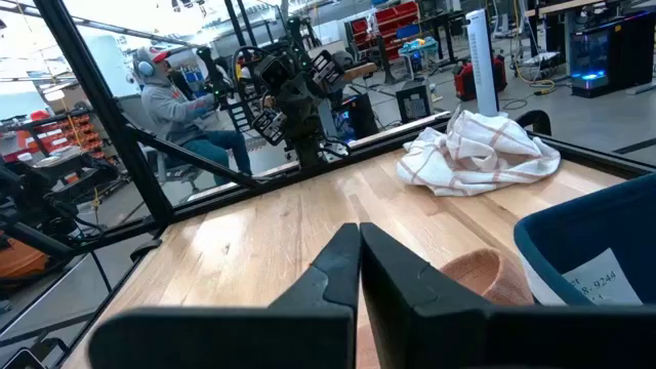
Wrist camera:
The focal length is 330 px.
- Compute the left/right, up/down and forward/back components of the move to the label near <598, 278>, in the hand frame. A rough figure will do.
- right: 141 mm, down: 58 mm and forward: 59 mm
